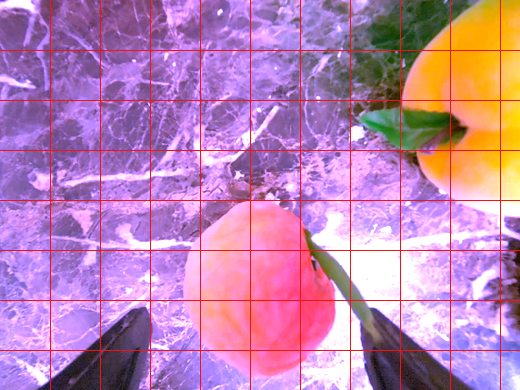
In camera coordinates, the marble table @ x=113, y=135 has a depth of 5.3 inches.
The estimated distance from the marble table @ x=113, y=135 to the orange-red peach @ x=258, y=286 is 5.0 inches.
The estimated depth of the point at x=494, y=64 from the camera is 2.8 inches.
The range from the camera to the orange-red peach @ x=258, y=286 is 2.9 inches.
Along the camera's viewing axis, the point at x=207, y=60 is 5.1 inches out.
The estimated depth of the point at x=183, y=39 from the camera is 5.1 inches.
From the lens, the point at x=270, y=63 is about 5.1 inches away.
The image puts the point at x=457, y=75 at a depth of 3.2 inches.
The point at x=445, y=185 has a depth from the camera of 4.2 inches.
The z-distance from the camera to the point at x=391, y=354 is 3.0 inches.
